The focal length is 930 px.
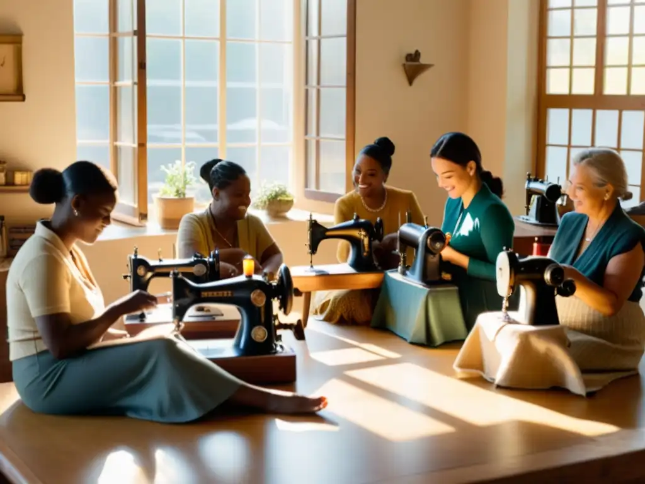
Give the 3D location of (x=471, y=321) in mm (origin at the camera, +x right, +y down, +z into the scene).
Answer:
(612, 325, 3826)

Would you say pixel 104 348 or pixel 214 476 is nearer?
pixel 214 476

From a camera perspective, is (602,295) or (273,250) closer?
(602,295)

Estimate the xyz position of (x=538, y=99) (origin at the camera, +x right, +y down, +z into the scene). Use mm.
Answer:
(1592, -1053, 6871)

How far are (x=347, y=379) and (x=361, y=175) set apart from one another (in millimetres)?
1616

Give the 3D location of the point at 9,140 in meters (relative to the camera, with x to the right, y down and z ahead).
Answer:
(-1.92, -0.62, 5.70)

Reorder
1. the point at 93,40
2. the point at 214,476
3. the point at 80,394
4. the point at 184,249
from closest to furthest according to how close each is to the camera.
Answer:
the point at 214,476 → the point at 80,394 → the point at 184,249 → the point at 93,40

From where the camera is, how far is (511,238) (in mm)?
3785

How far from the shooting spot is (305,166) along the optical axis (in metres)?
7.12

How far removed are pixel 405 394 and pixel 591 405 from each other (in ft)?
1.93

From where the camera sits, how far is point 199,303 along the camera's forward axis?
10.0ft

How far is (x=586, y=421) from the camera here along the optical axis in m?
2.79

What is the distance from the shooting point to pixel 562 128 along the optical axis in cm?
677

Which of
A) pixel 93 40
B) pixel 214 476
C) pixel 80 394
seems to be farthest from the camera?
pixel 93 40

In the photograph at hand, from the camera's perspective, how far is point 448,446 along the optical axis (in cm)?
254

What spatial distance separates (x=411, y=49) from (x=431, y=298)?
11.9 feet

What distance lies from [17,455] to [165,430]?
0.42 m

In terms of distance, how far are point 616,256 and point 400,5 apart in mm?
4034

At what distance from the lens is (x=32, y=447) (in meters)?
2.53

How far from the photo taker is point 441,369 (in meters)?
3.31

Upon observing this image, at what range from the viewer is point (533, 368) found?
308 cm

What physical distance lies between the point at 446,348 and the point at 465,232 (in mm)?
539
